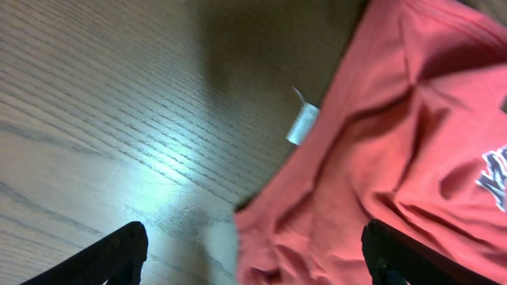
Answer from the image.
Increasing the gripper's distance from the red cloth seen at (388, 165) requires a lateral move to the left.
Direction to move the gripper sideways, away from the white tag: left.
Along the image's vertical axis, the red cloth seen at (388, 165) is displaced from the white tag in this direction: down.
